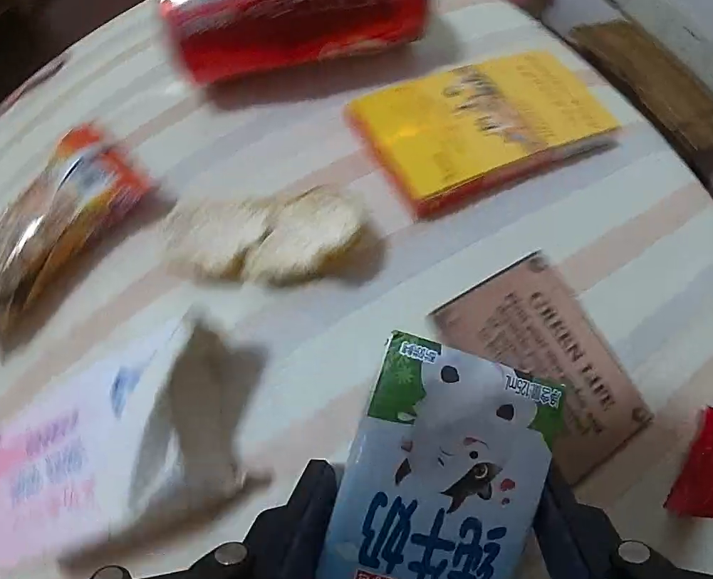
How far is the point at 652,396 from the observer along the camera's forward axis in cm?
13.3

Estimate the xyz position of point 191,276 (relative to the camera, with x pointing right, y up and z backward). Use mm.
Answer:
(-64, 6, -162)

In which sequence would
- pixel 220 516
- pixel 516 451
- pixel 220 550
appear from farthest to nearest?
1. pixel 220 516
2. pixel 516 451
3. pixel 220 550

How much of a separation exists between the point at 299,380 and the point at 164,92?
175 mm

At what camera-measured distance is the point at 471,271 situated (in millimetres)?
155

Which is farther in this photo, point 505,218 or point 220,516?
point 505,218

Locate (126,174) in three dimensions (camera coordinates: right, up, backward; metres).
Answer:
(-0.102, 0.053, -0.169)

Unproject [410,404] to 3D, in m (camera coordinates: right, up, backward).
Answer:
(0.013, -0.028, -0.103)

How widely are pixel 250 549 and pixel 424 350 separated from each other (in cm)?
6.3

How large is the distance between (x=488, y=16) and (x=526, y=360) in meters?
0.205

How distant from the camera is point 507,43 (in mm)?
205

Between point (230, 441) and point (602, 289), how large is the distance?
148mm

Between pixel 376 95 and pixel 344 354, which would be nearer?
pixel 344 354

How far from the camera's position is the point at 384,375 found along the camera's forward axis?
106 mm

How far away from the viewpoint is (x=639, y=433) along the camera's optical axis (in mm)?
128

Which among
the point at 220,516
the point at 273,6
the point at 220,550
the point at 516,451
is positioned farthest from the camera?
the point at 273,6

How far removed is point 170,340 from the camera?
12.5 cm

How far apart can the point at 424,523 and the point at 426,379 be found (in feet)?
0.116

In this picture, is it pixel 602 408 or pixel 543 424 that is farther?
pixel 602 408

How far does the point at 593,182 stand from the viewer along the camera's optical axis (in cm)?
16.8

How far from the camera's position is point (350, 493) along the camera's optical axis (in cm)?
9.6

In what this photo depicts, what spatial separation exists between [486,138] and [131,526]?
0.187 metres

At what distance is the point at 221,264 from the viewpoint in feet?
0.516
